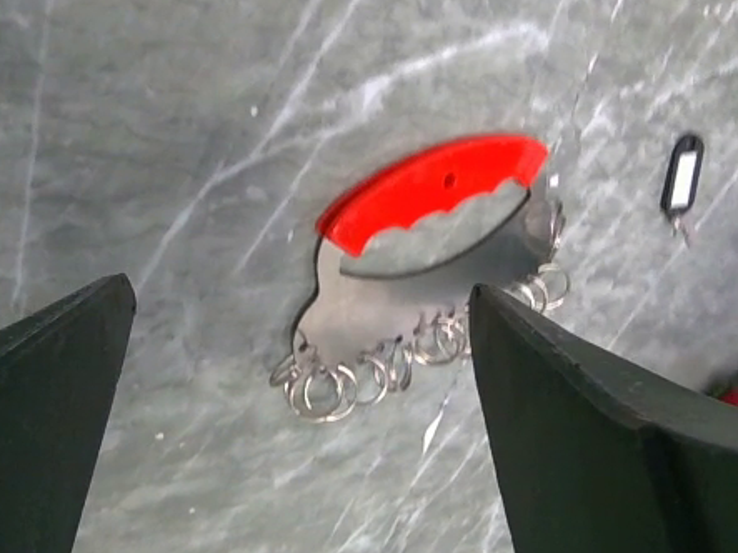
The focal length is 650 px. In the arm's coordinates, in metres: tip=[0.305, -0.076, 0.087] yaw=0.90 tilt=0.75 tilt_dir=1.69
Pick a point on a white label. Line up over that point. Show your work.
White label: pixel (685, 167)
Spot straight below the gripper: (174, 192)
Gap right in the image ≈ 0.289 m
Gap up in the image ≈ -0.036 m (measured parallel to the ground, though from here the point appears above the landing spot)
Image right, in the arm's axes = (cos(yaw), sin(yaw)) = (cos(0.90), sin(0.90)) = (0.622, 0.783)
Image up, in the arm's axes = (-sin(yaw), cos(yaw)) = (-0.783, 0.622)
Move = gap right × image right + gap up × image up = 0.289 × (0.622, 0.783) + (-0.036) × (-0.783, 0.622) = (0.208, 0.204) m
Goal = tip + move = (0.305, -0.076) + (0.208, 0.204) = (0.513, 0.128) m
Distance to move = √(0.208² + 0.204²) = 0.291 m
Lined up to begin with (within 0.02 m)? 0.291 ≥ 0.02, so no
